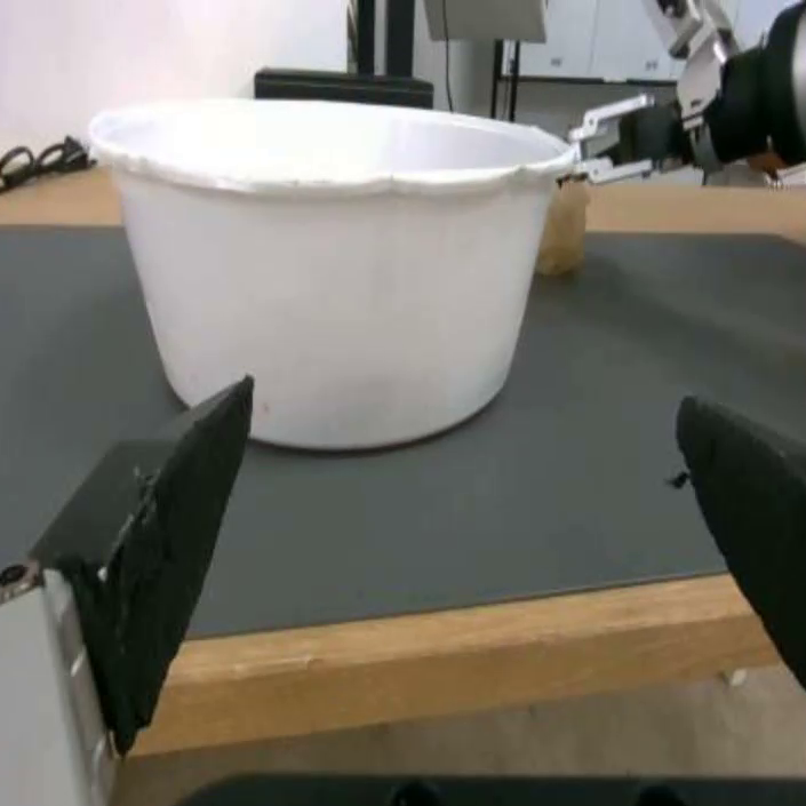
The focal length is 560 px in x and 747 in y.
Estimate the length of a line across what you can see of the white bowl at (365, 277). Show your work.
Real span ≈ 17.6 cm
Edge pixels: (136, 263), (528, 288)
Span in the image = sqrt((528 - 136)^2 + (288 - 263)^2) = 393 px
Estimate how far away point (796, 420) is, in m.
0.298
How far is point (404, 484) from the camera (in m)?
0.236
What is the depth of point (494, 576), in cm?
19.8
